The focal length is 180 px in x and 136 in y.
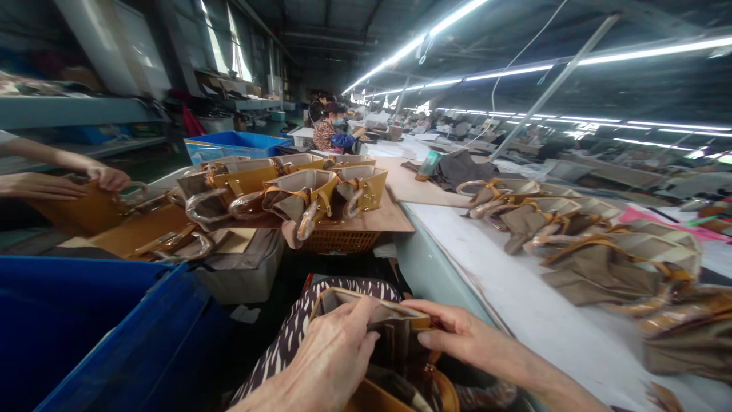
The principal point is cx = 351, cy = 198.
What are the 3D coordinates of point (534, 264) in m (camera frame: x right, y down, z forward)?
(0.531, 0.253, 0.514)

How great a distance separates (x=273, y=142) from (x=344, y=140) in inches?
25.22

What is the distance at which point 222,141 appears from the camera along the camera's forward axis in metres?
1.577

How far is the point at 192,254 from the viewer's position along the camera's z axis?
1.582ft

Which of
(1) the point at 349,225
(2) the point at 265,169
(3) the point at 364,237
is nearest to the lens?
(2) the point at 265,169

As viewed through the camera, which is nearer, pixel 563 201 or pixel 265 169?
pixel 265 169

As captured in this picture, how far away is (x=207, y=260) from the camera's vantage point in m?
0.501

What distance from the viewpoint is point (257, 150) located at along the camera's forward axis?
1245mm

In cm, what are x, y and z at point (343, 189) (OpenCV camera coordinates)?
(-2.4, -3.8, 52.5)

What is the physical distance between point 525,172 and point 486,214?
1.561 meters

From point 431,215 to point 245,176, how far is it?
64.7cm

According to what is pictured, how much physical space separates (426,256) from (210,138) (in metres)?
2.006

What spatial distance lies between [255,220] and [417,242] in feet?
1.668

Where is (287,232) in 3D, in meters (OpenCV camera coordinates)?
(-0.159, 0.110, 0.439)

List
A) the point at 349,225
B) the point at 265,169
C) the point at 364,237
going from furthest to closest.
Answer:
the point at 364,237 > the point at 349,225 > the point at 265,169

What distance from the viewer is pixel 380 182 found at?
0.601 metres

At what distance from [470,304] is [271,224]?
56.5 centimetres

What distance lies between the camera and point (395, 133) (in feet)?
7.078

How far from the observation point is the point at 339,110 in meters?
1.621

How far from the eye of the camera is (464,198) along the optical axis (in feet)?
2.779

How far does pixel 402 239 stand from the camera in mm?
703

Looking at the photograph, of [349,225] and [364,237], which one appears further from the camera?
[364,237]
